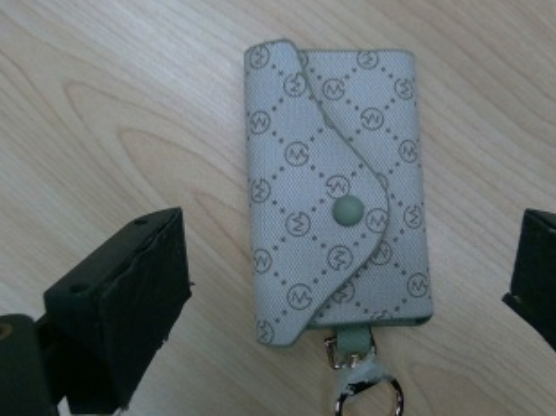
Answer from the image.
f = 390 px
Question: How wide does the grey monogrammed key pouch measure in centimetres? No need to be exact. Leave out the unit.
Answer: 6

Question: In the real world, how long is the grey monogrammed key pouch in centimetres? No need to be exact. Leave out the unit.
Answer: 10

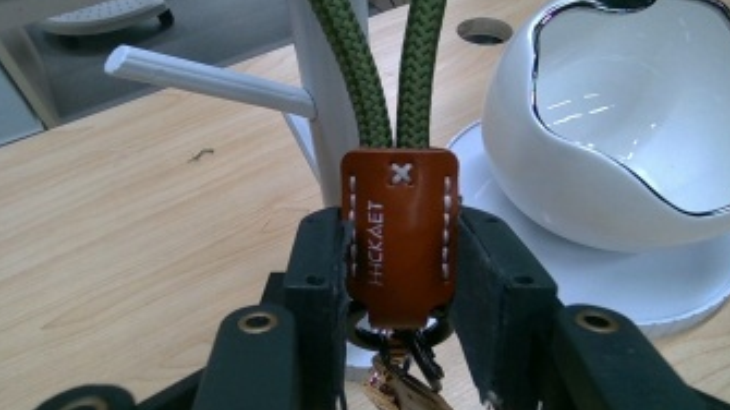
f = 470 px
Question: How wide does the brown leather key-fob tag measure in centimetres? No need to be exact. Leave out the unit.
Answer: 2

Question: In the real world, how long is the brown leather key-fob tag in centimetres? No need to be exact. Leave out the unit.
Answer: 3

